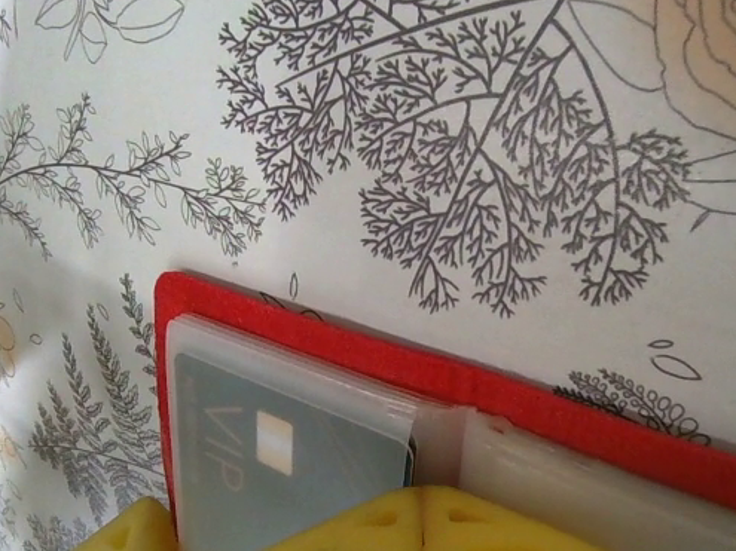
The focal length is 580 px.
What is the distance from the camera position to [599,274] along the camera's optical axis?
2.96 inches

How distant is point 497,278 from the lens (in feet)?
0.28

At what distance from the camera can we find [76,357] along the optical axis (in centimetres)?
16.1

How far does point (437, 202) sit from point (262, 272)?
4.1cm

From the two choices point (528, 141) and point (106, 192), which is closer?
point (528, 141)

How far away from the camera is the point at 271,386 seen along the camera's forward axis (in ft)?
0.34

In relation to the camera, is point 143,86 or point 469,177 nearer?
point 469,177

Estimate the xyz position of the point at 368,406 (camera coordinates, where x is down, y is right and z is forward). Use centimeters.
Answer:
(2.1, 0.0, 9.2)

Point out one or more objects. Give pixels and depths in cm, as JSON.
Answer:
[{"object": "dark card", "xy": [292, 435], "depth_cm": 10.4}, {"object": "card holder", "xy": [559, 401], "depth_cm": 8.0}]

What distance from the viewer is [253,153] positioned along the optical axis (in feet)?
0.35

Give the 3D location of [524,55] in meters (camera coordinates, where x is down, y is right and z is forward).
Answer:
(-0.029, 0.021, 0.076)

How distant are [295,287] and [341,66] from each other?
39 millimetres

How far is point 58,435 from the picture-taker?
0.18m

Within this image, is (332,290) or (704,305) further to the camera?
(332,290)

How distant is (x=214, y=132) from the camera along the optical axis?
0.368ft

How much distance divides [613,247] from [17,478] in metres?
0.21

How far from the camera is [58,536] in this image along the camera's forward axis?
0.636ft

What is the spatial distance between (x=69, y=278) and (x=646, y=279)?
0.457 ft
